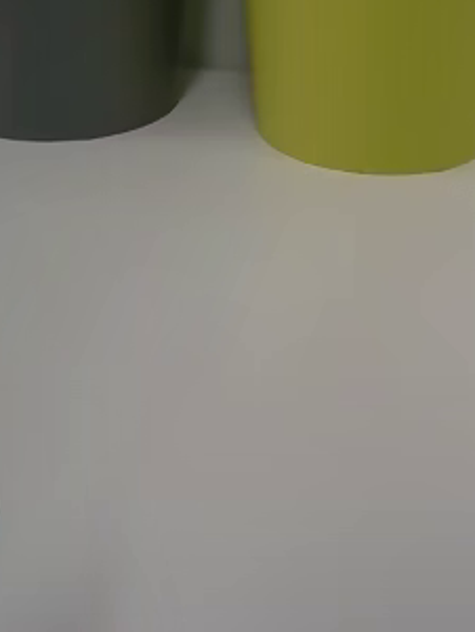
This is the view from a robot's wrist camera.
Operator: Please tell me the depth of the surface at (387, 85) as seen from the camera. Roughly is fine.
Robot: 45 centimeters
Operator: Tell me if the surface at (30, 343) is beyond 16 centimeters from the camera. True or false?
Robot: True
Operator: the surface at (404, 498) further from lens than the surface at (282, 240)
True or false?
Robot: False
